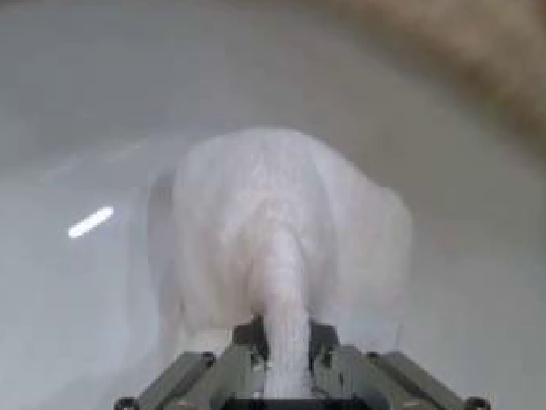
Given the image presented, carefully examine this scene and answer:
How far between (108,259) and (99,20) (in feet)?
0.292

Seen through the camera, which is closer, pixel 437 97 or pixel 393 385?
pixel 393 385

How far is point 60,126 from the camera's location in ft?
0.804

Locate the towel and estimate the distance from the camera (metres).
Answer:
(284, 233), 0.216 metres

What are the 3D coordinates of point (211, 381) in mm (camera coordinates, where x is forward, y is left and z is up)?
(153, 18, -38)

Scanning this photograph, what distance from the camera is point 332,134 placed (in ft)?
0.935

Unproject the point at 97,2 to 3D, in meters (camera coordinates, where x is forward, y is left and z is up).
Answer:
(0.231, 0.080, 0.070)

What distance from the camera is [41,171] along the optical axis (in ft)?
0.810

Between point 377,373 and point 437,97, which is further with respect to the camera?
point 437,97

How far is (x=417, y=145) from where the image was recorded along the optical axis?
0.273 meters

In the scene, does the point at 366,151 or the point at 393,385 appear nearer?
the point at 393,385

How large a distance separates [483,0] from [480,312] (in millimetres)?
120

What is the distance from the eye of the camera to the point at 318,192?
238 millimetres

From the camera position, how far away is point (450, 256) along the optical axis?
0.921ft

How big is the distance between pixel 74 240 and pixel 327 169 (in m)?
0.127

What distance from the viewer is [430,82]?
0.830 ft

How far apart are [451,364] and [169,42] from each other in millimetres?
195

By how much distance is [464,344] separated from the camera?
284 mm
